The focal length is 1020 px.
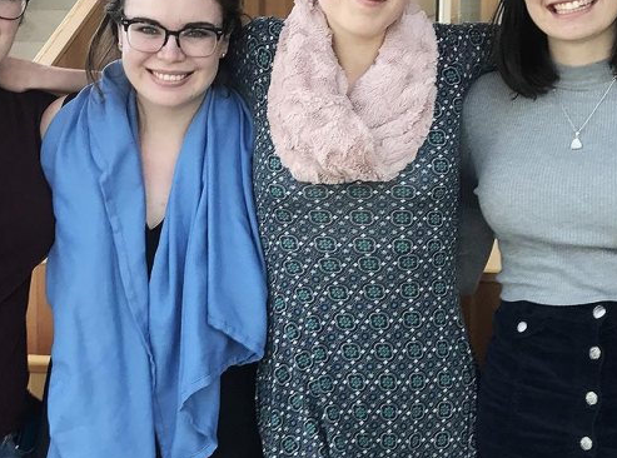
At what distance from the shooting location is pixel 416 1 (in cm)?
187

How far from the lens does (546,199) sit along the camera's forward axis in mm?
1659

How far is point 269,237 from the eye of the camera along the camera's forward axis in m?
1.71

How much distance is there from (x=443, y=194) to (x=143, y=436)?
64cm

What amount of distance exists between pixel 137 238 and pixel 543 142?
69cm

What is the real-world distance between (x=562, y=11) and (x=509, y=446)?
72 cm

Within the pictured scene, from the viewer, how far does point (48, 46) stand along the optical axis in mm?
3425

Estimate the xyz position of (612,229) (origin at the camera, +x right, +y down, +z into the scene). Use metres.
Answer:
(0.48, 0.00, 1.63)

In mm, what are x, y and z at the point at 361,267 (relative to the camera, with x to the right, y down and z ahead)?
(83, 61, 1633)

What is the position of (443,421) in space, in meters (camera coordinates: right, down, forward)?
(0.22, 0.32, 1.71)

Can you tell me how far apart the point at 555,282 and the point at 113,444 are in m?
0.77

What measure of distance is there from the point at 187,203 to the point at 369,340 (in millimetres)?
382

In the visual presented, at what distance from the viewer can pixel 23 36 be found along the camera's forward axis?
19.0 ft

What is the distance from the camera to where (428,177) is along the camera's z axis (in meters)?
1.67

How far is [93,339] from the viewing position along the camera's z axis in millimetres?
1695

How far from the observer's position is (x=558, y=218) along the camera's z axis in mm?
1652

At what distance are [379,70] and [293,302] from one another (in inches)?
16.3

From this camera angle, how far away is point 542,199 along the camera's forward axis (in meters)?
1.66
